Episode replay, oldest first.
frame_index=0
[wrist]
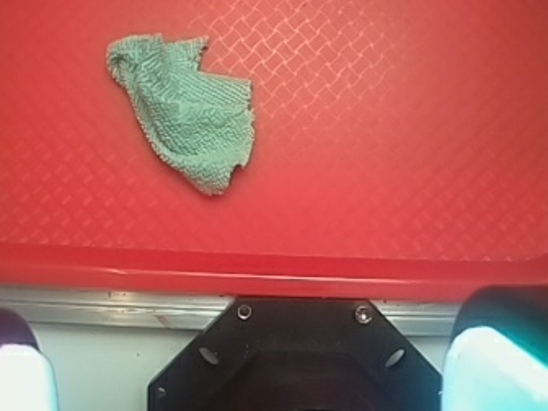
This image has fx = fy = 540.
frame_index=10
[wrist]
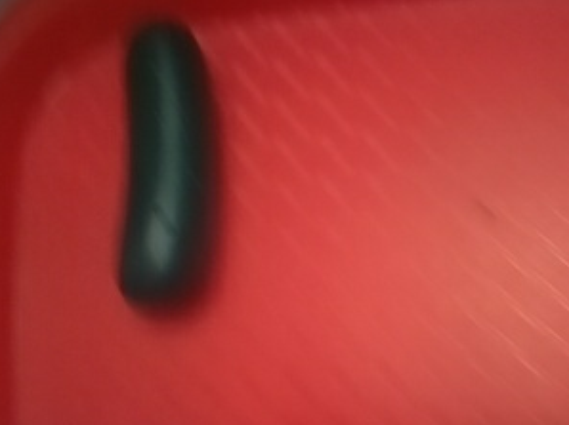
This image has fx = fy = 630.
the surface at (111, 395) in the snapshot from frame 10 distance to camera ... 6.7 inches
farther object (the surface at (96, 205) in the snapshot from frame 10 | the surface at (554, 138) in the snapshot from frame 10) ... the surface at (96, 205) in the snapshot from frame 10
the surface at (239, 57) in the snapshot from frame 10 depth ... 7.3 inches
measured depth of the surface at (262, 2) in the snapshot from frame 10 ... 7.3 inches
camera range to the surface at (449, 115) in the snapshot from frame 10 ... 6.5 inches
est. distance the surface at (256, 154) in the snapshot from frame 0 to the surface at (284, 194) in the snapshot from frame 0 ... 1.0 inches
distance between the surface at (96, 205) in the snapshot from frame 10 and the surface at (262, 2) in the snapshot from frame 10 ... 2.9 inches
